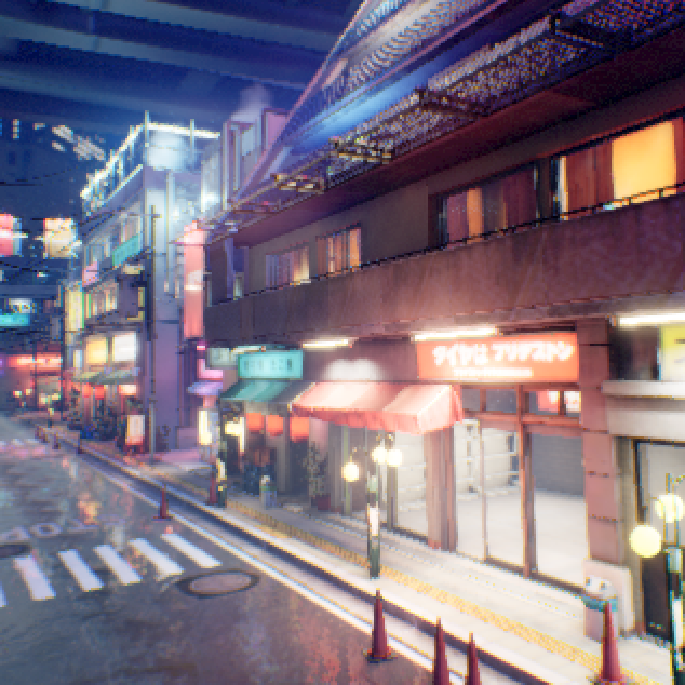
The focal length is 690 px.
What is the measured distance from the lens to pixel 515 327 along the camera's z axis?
35.6 feet

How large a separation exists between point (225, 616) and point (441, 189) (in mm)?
8289

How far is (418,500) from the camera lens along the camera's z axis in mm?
17951

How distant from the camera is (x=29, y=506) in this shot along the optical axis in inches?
822

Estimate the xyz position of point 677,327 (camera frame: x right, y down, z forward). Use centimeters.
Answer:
(414, -20, 828)

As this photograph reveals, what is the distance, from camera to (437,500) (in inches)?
534

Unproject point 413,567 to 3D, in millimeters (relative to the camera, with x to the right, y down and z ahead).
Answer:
(1307, 3962, 12555)

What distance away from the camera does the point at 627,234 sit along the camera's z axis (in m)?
7.80

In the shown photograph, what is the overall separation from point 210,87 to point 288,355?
42570 mm

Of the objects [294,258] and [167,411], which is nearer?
[294,258]

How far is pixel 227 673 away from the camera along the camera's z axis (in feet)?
30.2

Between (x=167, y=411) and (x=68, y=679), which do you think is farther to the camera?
(x=167, y=411)

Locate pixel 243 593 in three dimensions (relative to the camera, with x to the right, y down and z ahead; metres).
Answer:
(-1.66, 4.25, 12.28)

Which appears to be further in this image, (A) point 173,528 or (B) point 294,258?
(B) point 294,258

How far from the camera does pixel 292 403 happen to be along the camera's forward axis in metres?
16.6

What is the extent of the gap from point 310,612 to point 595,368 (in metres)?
5.82

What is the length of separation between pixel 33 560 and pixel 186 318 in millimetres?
17411

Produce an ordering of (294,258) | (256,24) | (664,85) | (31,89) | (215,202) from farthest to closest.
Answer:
1. (31,89)
2. (256,24)
3. (215,202)
4. (294,258)
5. (664,85)

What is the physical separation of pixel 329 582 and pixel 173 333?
2135cm

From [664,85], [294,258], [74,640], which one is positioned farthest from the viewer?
[294,258]

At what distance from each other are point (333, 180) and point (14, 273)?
232ft

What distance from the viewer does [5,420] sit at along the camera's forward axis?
57645 millimetres

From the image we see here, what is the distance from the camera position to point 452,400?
12478 millimetres
